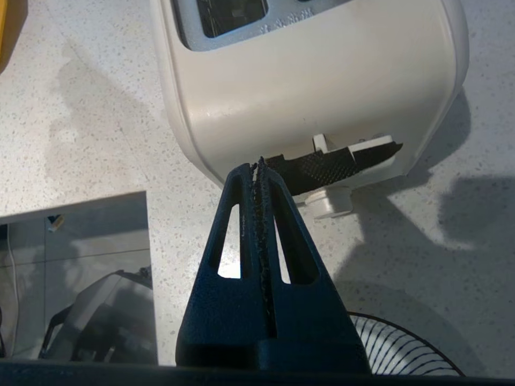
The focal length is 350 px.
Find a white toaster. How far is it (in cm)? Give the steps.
Location: (298, 78)
Endpoints: (166, 108), (448, 108)
Span in pixels = 448 - 166 = 282 px
Actual span ≈ 12.3 cm
Depth = focal length · actual span / span in pixels = 350 · 12.3 / 282 = 15.3 cm
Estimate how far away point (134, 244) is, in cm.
129.7
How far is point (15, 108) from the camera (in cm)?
40.9
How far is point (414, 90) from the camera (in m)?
0.14
